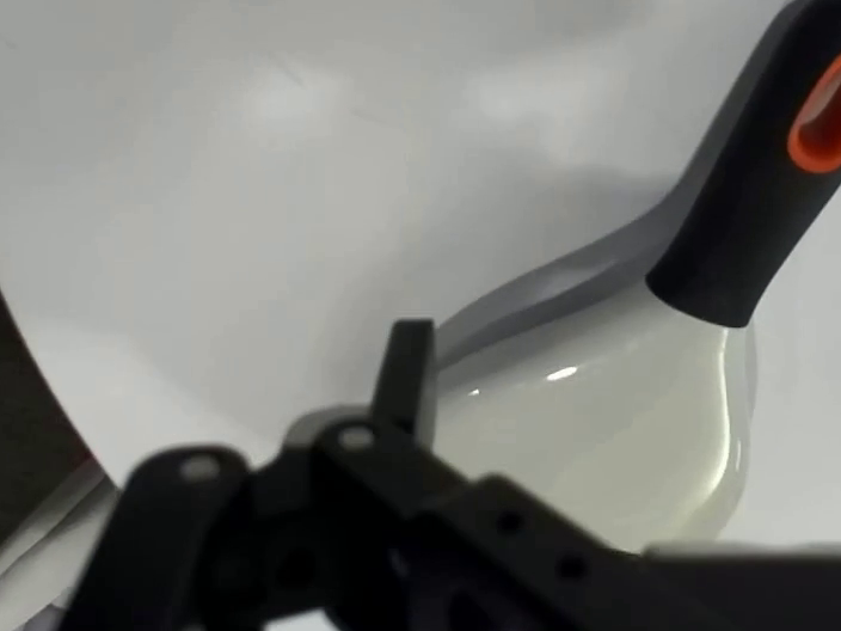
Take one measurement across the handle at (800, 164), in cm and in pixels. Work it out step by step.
Physical span ≈ 3.2 cm
Opposite edges: (736, 122), (835, 188)
Span in the image = √((835 − 736)² + (188 − 122)²) = 119 px
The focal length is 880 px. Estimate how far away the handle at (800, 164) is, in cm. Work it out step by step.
Depth = focal length × physical span ÷ span in the image = 880 × 3.2 ÷ 119 = 23.7 cm
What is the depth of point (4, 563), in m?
0.641
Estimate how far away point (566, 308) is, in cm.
29.4
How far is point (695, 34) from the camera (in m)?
0.243
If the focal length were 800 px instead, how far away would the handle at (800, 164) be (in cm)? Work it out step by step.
Depth = focal length × physical span ÷ span in the image = 800 × 3.2 ÷ 119 = 21.5 cm
